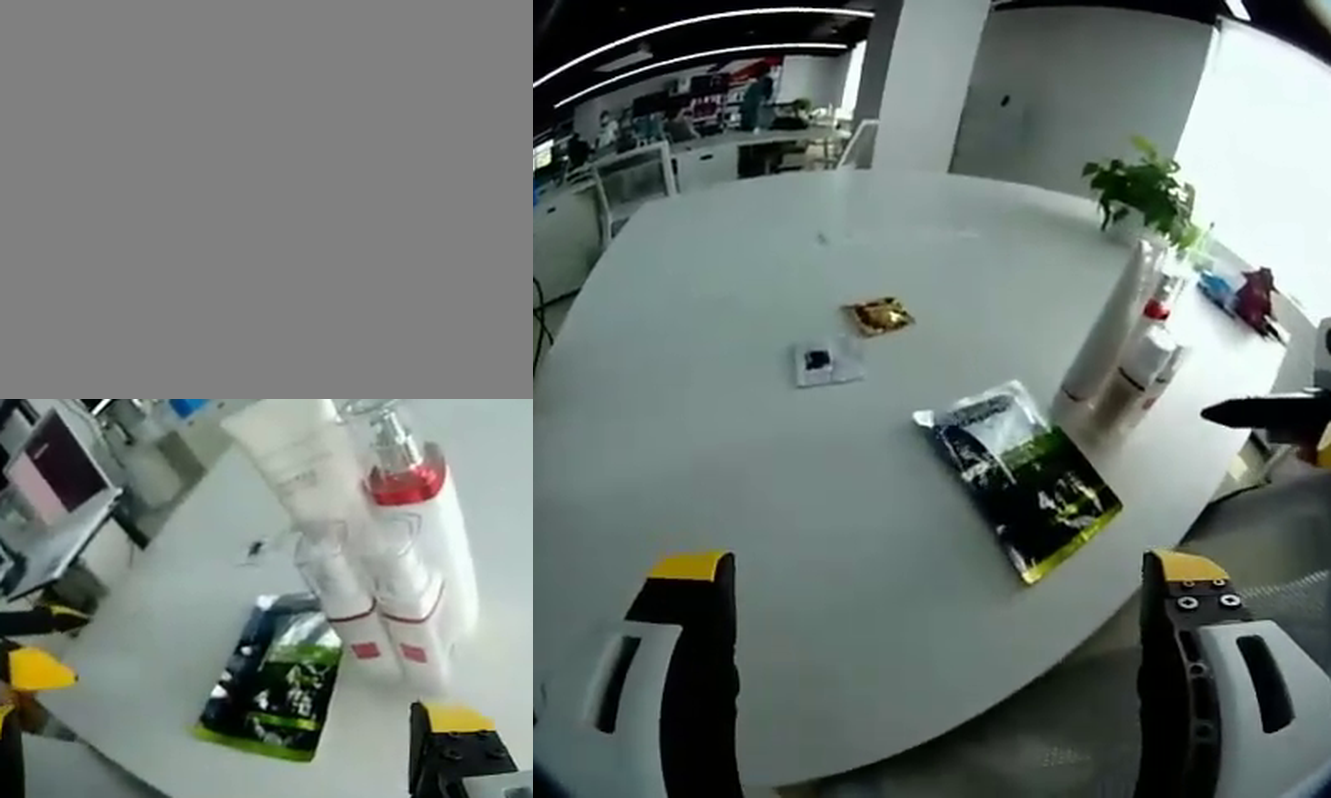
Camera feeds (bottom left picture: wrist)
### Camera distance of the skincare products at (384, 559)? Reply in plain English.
Somewhere near 14.0 cm.

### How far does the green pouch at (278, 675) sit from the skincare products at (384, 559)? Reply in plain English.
~16.7 cm

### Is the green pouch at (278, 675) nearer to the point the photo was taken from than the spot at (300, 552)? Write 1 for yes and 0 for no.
0

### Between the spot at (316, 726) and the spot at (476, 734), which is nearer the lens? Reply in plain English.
The spot at (476, 734) is in front.

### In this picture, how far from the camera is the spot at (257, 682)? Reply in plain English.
It's roughly 28.9 cm from the lens.

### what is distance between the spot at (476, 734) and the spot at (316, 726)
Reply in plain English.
It's about 16.8 cm.

